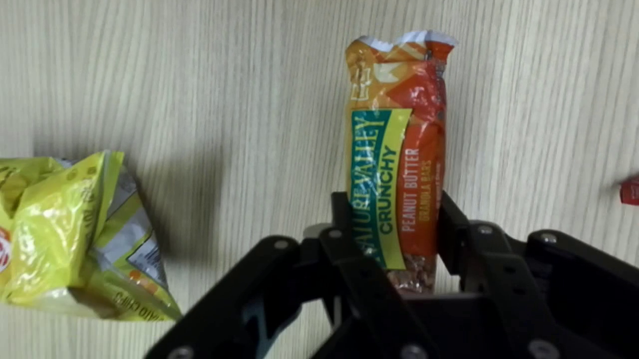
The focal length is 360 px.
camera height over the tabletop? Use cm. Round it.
23
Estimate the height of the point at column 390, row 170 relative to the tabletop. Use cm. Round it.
9
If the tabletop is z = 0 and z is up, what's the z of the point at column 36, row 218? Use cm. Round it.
8
